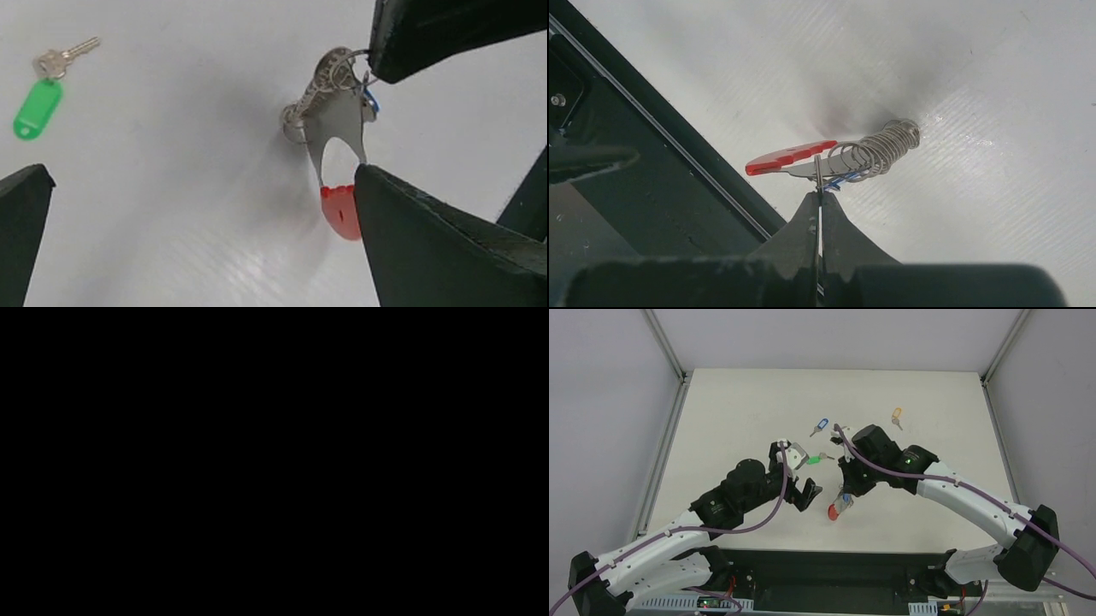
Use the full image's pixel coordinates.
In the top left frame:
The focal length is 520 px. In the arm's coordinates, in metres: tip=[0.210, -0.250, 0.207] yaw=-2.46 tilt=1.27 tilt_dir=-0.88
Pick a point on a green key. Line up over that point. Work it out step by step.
Green key: at (38, 107)
Spot straight below the gripper: (210, 258)
Error right in the image ~ -0.123 m
Error up in the image ~ 0.104 m
Image right, in the arm's axes = (cos(yaw), sin(yaw)) = (cos(-2.46), sin(-2.46)) = (-0.777, -0.630)
Image up, in the arm's axes = (-sin(yaw), cos(yaw)) = (0.630, -0.777)
Move = error right * image right + error up * image up = -0.123 * (-0.777, -0.630) + 0.104 * (0.630, -0.777) = (0.161, -0.003) m
Target = tip + move = (0.210, -0.250) + (0.161, -0.003) = (0.371, -0.253) m
Length of the move = sqrt(0.161**2 + (-0.003)**2) = 0.161 m
Lined up already (within 0.02 m)? 0.161 >= 0.02, so no
